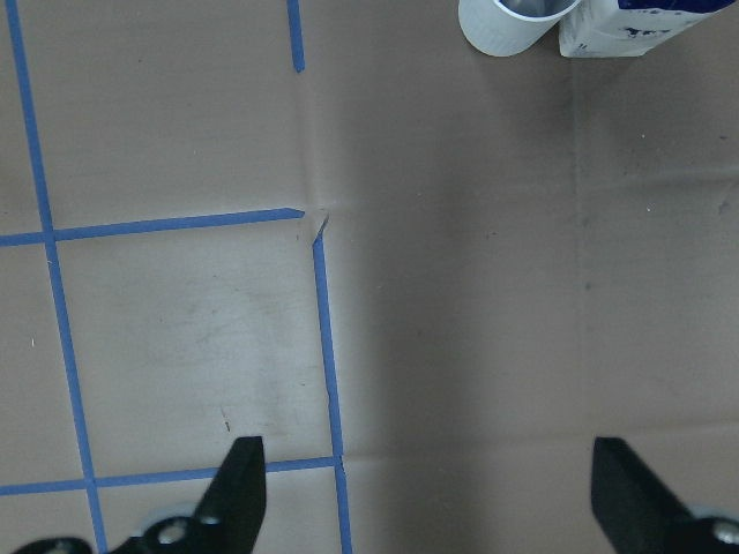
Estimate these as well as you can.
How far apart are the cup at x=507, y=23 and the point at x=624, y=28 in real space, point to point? 0.086 meters.
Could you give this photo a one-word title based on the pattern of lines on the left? Grid
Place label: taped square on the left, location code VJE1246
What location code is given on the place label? VJE1246
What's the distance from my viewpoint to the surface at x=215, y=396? 0.499 meters.
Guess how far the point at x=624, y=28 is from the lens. 0.393 meters.
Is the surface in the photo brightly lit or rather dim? rather dim
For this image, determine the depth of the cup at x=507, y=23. 0.393 meters.
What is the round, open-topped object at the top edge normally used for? holding drinks
